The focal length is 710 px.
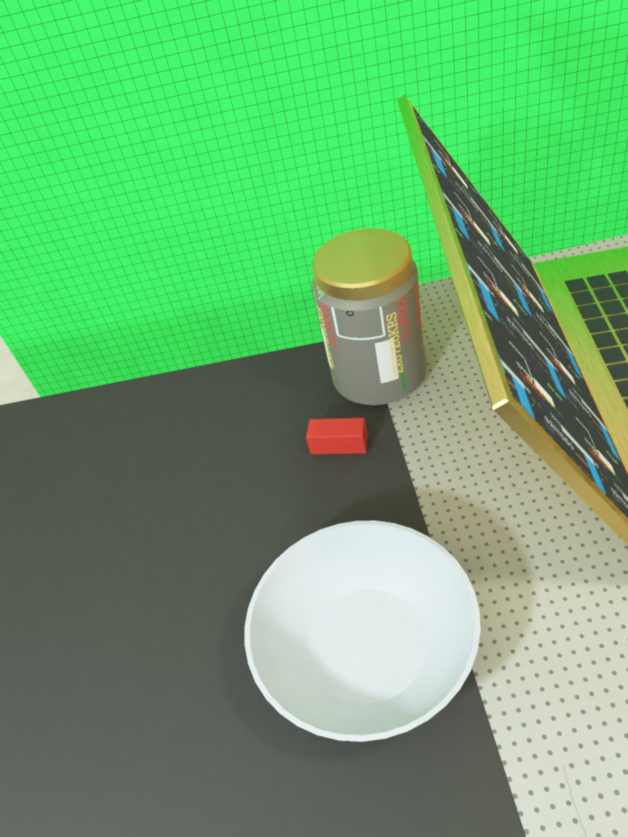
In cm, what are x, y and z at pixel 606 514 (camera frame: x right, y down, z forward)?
(15.7, 5.2, 38.1)

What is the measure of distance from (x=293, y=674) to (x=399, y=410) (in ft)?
0.78

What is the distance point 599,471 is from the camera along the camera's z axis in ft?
1.32

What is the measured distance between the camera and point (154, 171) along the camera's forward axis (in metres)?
0.90

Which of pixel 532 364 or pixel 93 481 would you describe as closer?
pixel 532 364

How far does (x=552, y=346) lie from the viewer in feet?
1.62

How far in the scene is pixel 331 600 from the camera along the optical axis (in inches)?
18.57

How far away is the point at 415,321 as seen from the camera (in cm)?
54.5

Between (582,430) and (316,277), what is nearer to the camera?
(582,430)

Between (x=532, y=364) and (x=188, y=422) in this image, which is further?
(x=188, y=422)

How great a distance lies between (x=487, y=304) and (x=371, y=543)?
17.8cm

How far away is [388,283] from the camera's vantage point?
50.5 cm

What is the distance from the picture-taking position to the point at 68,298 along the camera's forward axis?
1.03m

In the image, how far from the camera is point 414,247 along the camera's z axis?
3.342ft

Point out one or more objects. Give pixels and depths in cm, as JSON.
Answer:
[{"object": "bowl", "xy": [362, 630], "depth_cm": 45.4}]

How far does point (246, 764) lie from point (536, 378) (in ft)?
0.91

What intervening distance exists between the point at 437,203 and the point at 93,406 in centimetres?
37.7

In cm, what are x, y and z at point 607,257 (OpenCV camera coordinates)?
(27.0, -14.9, 65.1)
